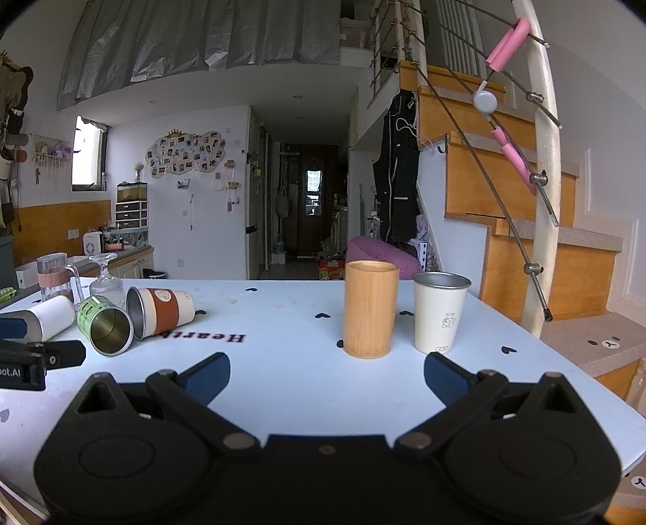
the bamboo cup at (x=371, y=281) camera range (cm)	34.1
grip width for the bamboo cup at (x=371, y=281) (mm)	62
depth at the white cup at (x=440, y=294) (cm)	34.2
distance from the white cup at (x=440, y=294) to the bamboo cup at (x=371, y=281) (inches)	3.4
